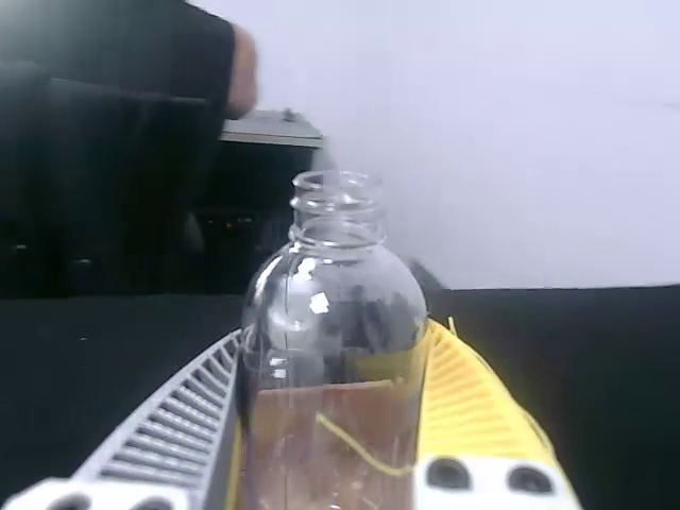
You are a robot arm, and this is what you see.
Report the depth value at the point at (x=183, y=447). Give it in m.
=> 0.086m
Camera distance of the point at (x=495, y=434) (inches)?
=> 3.5in
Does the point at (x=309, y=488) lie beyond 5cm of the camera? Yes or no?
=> yes
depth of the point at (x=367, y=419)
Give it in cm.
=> 10.1cm
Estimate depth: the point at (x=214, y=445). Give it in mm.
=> 87mm
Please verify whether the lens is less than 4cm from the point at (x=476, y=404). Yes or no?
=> no
